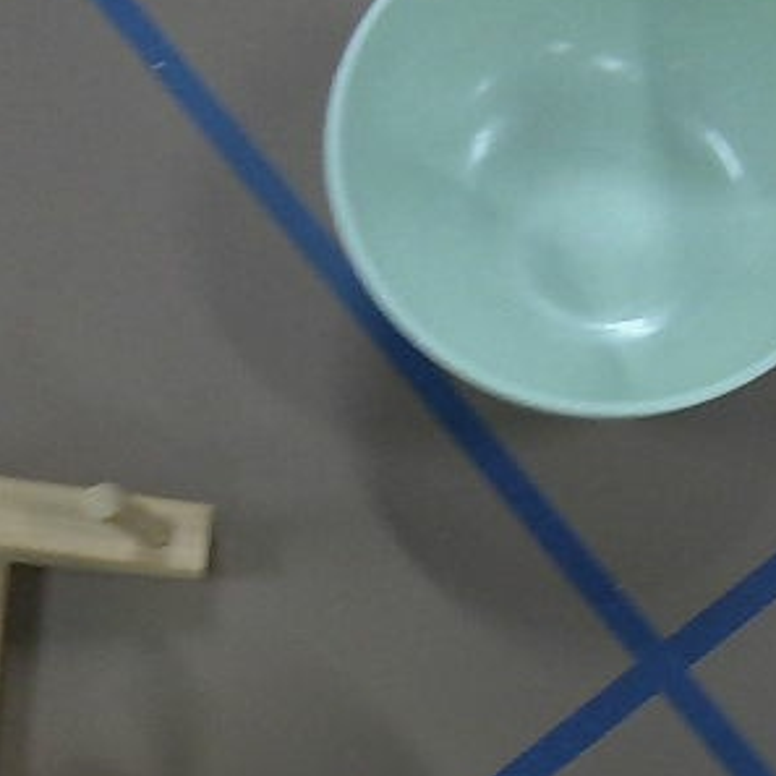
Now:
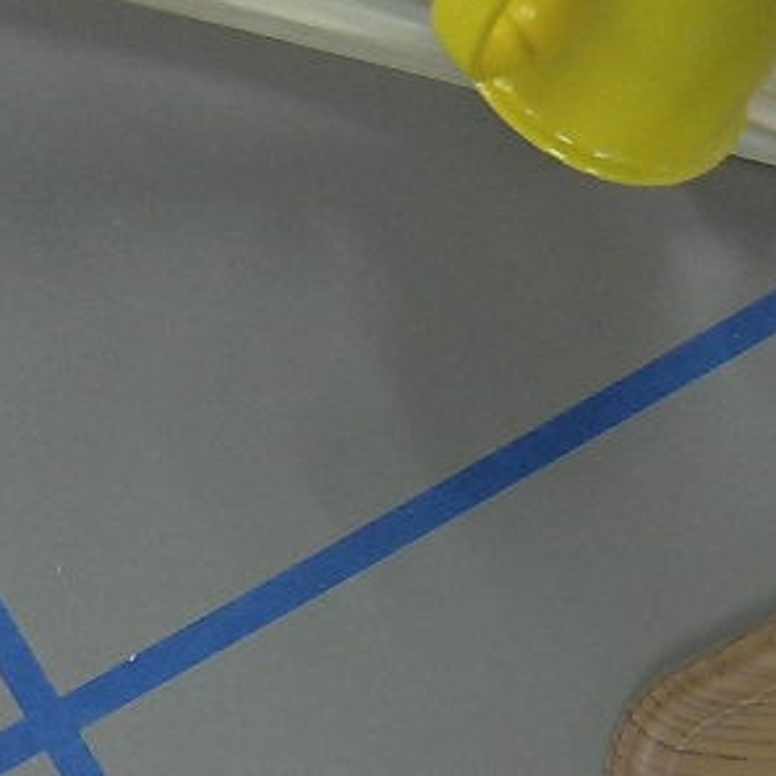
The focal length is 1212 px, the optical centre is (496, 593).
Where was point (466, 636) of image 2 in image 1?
out of view
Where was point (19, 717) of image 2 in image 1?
out of view
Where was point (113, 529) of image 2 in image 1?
out of view
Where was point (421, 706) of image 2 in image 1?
out of view
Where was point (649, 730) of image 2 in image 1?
out of view
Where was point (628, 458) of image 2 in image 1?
out of view
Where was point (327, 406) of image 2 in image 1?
out of view
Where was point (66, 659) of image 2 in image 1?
out of view
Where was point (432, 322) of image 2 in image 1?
out of view
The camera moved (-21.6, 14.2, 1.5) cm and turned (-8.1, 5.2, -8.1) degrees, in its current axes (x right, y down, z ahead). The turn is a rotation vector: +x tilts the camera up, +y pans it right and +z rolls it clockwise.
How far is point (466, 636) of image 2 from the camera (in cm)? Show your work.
In image 1: out of view, so can't triangulate
Estimated depth: about 32.3 cm
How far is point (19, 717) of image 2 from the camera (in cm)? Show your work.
In image 1: out of view, so can't triangulate
Estimated depth: about 31.6 cm
